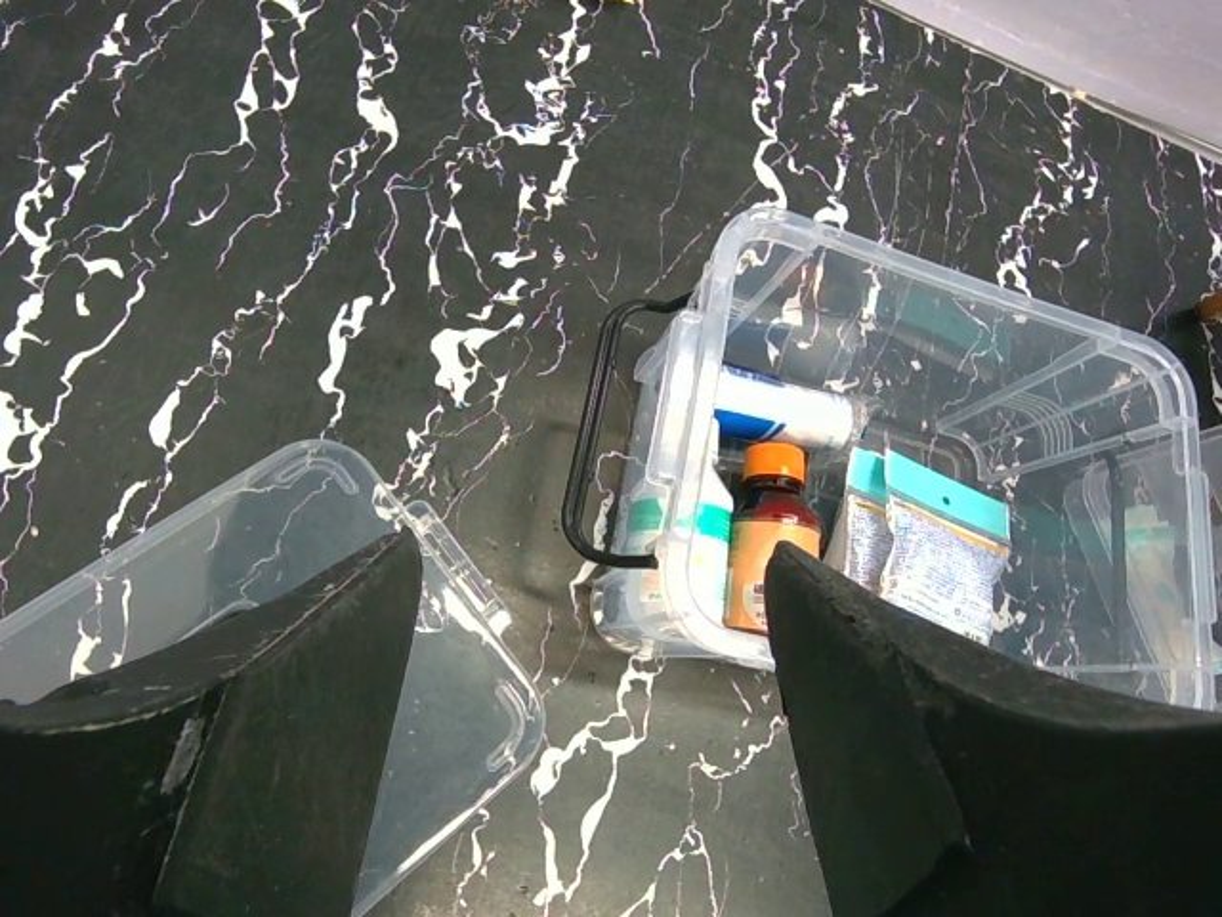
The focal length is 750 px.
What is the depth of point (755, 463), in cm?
35.3
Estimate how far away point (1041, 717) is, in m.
0.063
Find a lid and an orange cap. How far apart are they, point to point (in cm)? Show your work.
Lid: pixel (312, 505), depth ≈ 32.7 cm
Orange cap: pixel (770, 459), depth ≈ 34.9 cm
Difference in the image plane ≈ 20.6 cm
Depth difference = 34.9 − 32.7 = 2.2 cm
Straight-line distance = √(difference in the image plane² + depth difference²) = √(20.6² + 2.2²) = 20.7 cm
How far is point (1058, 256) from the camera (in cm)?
47.9
